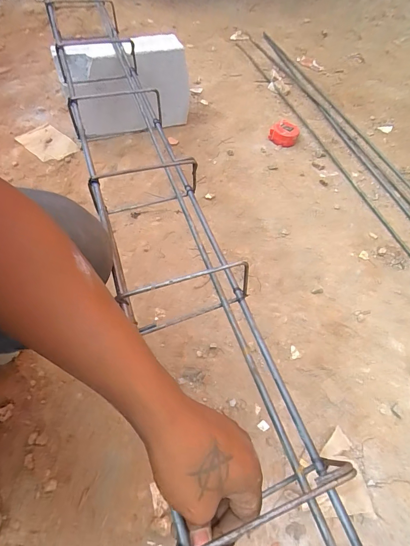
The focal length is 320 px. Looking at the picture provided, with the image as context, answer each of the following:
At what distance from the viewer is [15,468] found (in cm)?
44.9

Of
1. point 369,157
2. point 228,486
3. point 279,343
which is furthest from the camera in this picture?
point 369,157

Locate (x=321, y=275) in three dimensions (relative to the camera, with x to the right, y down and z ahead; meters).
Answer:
(0.239, 0.006, 0.655)

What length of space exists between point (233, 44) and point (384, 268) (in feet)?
3.670

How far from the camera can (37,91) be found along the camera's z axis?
40.51 inches

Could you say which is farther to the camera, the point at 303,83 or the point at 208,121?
the point at 303,83

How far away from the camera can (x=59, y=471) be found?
1.475ft

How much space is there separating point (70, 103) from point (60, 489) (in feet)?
1.880

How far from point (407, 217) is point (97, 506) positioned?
0.836m

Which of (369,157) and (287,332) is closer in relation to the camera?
(287,332)

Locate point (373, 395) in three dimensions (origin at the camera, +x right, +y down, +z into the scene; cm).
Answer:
(28.0, 20.2, 52.9)

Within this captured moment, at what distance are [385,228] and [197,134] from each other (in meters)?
0.561

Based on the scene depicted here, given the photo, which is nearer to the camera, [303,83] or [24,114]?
[24,114]

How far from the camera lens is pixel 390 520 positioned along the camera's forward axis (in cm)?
44.2

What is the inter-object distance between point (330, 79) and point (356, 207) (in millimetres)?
650

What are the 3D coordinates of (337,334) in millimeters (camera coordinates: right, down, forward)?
(244, 113, 588)

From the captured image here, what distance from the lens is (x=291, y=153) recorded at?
87.4 cm

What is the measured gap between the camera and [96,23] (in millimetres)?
1338

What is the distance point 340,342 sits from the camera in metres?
0.581

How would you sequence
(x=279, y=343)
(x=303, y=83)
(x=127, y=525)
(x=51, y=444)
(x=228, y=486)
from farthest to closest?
(x=303, y=83) → (x=279, y=343) → (x=51, y=444) → (x=127, y=525) → (x=228, y=486)

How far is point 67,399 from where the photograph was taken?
49.8 cm

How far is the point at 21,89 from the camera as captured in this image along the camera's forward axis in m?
1.016

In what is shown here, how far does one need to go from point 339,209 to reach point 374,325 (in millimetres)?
302
